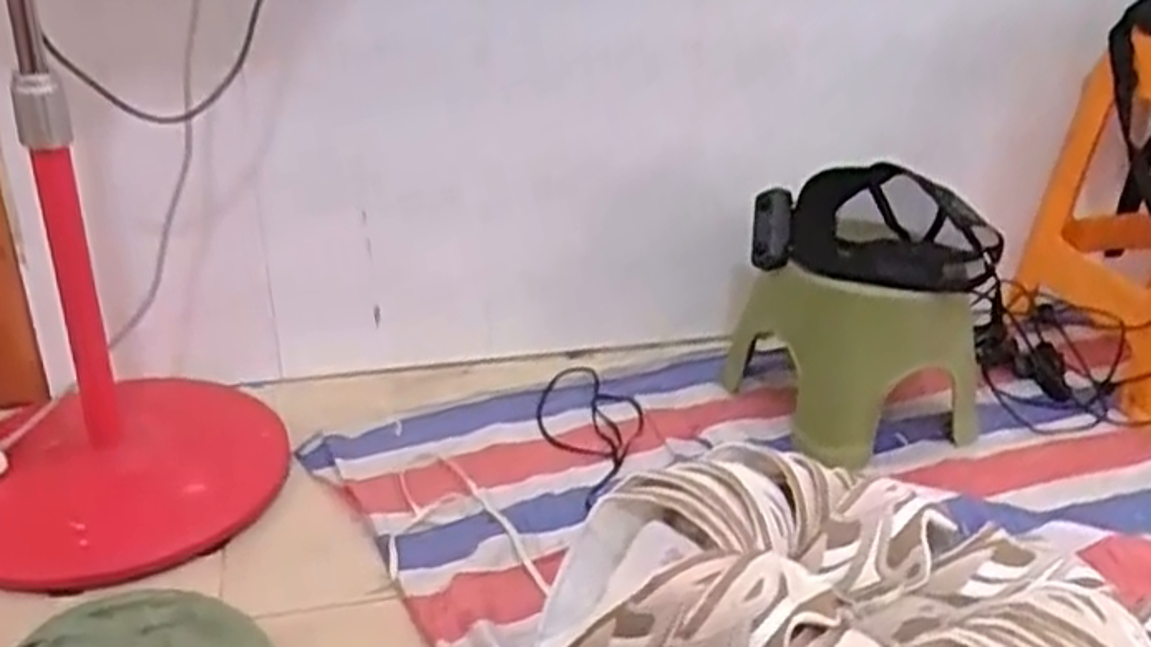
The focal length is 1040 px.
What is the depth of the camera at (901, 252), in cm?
133.5
